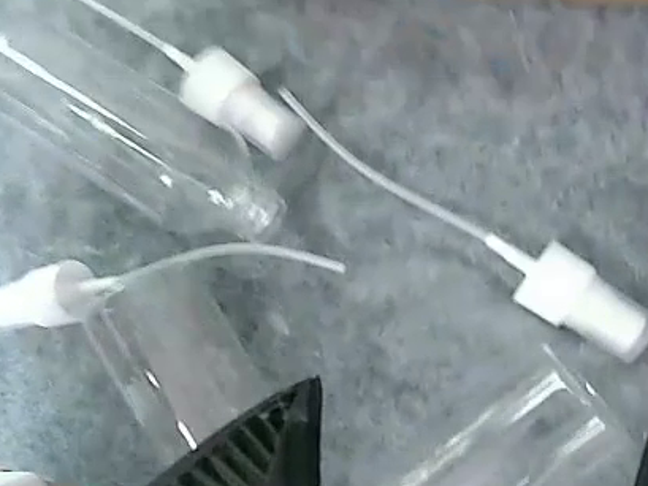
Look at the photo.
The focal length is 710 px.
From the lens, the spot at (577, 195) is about 9 in away.
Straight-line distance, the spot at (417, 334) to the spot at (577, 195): 3 in.
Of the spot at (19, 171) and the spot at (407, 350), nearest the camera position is the spot at (407, 350).
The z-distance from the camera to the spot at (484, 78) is 10 in.
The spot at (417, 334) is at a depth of 10 in.
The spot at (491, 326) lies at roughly 9 in from the camera.
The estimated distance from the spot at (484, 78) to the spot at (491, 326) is 3 in.
